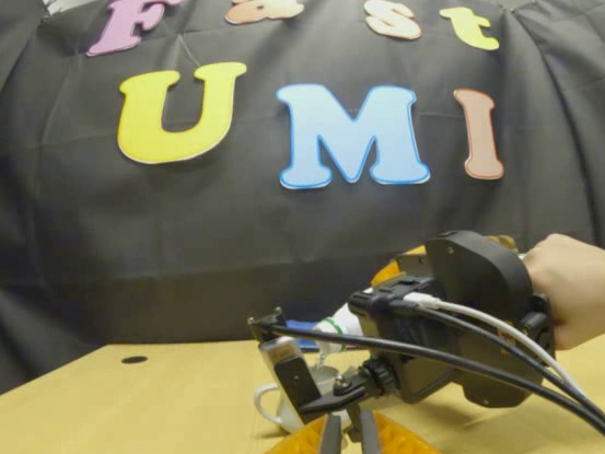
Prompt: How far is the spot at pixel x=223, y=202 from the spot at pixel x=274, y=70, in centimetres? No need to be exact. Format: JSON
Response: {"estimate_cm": 45}

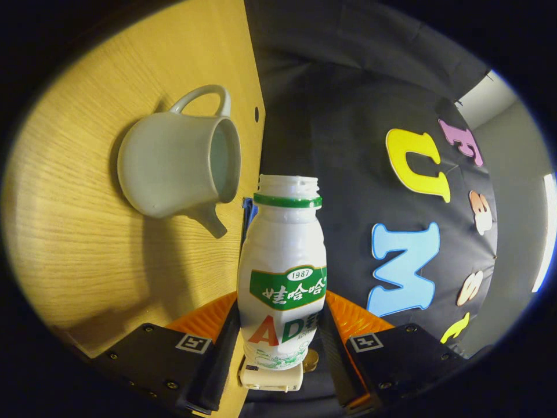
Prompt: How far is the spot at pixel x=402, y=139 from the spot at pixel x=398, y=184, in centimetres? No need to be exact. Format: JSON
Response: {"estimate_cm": 20}

